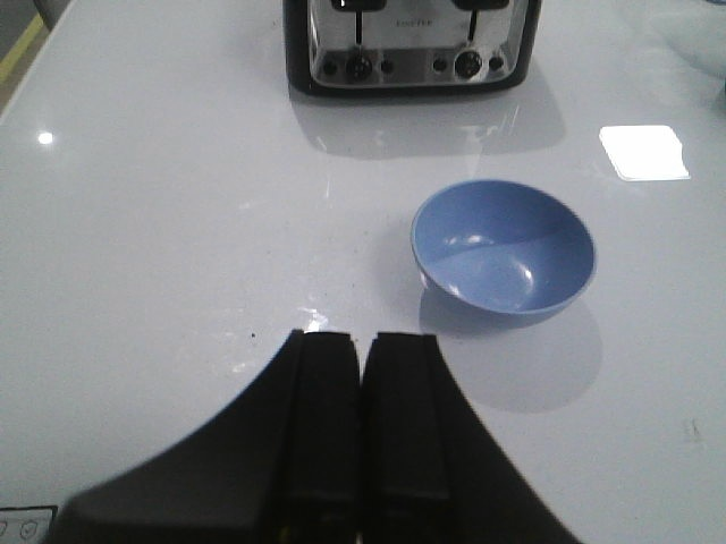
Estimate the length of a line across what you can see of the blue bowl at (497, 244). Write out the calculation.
Real size ≈ 13.2 cm
Edges: (412, 223), (592, 272)
Size in pixels = √((592 − 412)² + (272 − 223)²) = 187 px
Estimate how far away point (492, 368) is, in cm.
40.3
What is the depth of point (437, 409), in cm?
8.9
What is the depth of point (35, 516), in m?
0.33
